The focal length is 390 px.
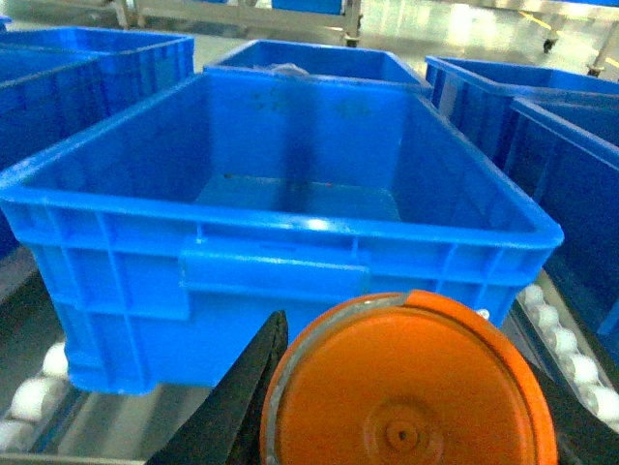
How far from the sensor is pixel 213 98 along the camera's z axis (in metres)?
0.567

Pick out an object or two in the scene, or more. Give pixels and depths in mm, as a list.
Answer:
- orange cap (407, 387): 62 mm

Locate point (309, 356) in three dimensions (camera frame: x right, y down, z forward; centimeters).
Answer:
(-0.1, 1.9, 6.5)

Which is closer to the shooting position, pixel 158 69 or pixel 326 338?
pixel 326 338

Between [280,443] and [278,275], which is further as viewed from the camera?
[278,275]

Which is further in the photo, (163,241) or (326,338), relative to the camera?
(163,241)

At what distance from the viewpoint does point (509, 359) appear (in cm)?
6.2

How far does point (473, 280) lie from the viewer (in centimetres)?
21.6

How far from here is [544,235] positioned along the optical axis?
21.1 centimetres

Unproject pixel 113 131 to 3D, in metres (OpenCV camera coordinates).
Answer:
(-0.161, -0.088, 0.309)

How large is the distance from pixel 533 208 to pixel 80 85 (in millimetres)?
591

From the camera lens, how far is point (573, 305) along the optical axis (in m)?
0.436

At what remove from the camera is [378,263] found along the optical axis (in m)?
0.214

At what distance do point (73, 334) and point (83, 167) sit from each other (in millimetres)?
117

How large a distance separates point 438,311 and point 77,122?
2.013 ft

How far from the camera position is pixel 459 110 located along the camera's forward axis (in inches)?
29.46

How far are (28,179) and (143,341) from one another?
120 millimetres

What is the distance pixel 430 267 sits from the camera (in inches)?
8.49
